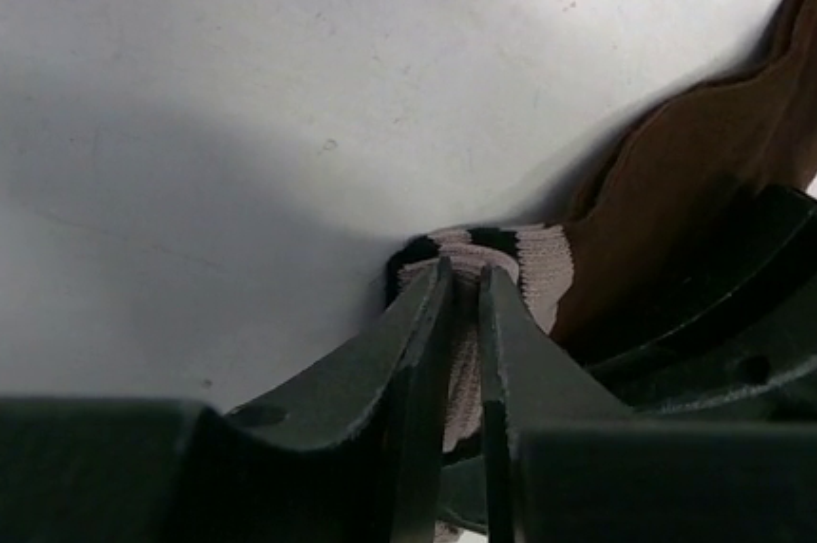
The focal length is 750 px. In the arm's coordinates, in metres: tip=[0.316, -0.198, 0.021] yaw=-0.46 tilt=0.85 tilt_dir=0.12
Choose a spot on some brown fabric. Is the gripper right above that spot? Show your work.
Brown fabric: pixel (759, 128)
Going straight down, the gripper lands at: (441, 265)
Offset right in the picture ≈ 0.112 m
Offset up in the picture ≈ 0.004 m
Picture right, in the arm's axes = (cos(yaw), sin(yaw)) = (cos(-0.46), sin(-0.46)) = (0.896, -0.444)
Picture up, in the arm's axes = (-sin(yaw), cos(yaw)) = (0.444, 0.896)
Move = offset right * picture right + offset up * picture up = 0.112 * (0.896, -0.444) + 0.004 * (0.444, 0.896) = (0.102, -0.046) m
Target = tip + move = (0.316, -0.198) + (0.102, -0.046) = (0.418, -0.244) m
Length of the move = sqrt(0.102^2 + (-0.046)^2) = 0.112 m
Lined up (within 0.02 m)? 0.112 >= 0.02, so no
